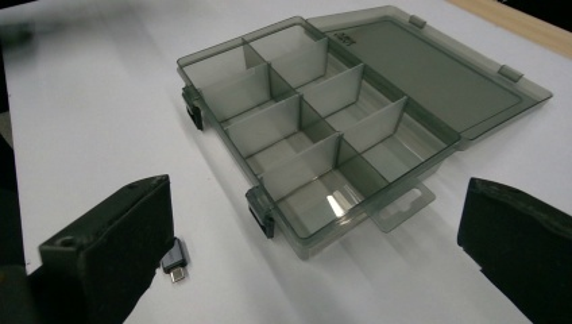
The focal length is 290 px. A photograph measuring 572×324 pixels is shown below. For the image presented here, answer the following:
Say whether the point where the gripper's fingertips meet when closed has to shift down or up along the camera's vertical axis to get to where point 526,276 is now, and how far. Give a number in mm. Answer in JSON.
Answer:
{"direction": "down", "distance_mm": 20}

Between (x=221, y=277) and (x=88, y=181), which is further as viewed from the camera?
(x=88, y=181)

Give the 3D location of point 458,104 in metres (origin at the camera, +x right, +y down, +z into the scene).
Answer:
(0.154, -0.051, 0.261)

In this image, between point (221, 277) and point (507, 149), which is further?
point (507, 149)

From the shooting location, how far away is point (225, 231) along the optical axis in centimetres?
20.4

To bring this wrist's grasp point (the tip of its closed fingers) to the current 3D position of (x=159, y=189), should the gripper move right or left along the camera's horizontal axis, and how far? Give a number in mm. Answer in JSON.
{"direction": "left", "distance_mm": 43}

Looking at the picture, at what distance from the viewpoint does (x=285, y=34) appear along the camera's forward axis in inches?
11.24

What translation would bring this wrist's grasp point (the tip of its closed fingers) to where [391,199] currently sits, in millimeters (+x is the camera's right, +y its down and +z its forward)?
(54, 15, 60)

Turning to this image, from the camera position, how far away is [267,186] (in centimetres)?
19.3

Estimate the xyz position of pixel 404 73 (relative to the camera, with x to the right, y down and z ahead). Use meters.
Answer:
(0.117, -0.087, 0.289)

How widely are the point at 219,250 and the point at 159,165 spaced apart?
0.305 ft

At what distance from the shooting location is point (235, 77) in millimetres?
240

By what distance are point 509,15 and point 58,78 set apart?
0.544 metres

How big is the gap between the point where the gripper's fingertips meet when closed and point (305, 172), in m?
0.097

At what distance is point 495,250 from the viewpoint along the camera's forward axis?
0.075m

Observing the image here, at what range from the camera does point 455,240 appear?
7.64 inches

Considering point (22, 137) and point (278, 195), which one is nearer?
point (278, 195)

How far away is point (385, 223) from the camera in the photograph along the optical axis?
166mm

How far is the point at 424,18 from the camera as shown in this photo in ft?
1.173

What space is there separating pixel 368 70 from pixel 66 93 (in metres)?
0.300

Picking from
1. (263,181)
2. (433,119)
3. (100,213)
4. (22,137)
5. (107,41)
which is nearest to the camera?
(100,213)

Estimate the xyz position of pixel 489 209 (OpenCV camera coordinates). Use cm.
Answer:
(5.3, 1.3, 7.6)

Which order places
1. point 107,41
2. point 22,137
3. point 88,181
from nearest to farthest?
point 88,181 → point 22,137 → point 107,41

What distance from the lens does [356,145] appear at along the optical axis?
0.223 metres

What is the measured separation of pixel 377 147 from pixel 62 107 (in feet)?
0.994

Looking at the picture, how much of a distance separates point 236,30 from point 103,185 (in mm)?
237

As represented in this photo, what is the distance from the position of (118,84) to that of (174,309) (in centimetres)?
24.0
